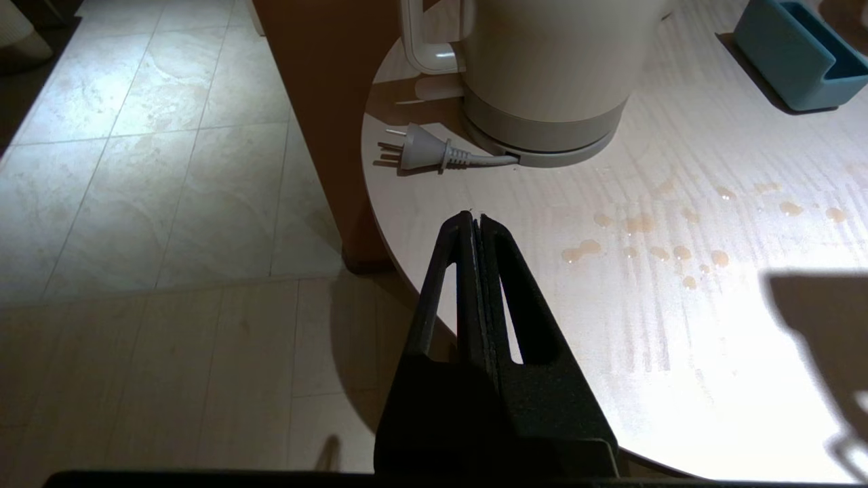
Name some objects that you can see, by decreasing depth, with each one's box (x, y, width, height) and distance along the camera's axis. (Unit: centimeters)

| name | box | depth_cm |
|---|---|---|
| blue rectangular holder | [734, 0, 134, 111] | 37.5 |
| gray kettle base | [460, 110, 157, 57] | 36.8 |
| brown liquid droplet | [625, 213, 31, 22] | 34.2 |
| brown liquid droplet | [561, 240, 40, 23] | 33.1 |
| brown liquid droplet | [711, 250, 19, 18] | 32.2 |
| beige electric kettle | [401, 0, 268, 167] | 30.6 |

